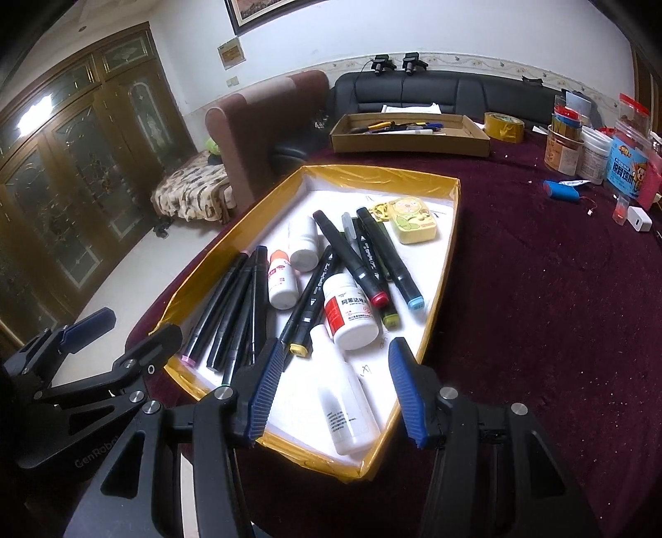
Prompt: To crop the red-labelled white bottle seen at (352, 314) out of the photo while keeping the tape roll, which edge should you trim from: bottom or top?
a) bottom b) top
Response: a) bottom

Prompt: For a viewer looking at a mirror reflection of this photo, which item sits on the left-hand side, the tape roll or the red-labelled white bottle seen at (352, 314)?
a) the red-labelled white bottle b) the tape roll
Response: b) the tape roll

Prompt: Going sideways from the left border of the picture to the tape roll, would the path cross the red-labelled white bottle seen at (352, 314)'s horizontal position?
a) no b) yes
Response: b) yes

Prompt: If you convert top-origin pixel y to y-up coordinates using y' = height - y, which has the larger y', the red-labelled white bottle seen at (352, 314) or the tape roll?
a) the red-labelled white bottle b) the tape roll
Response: b) the tape roll

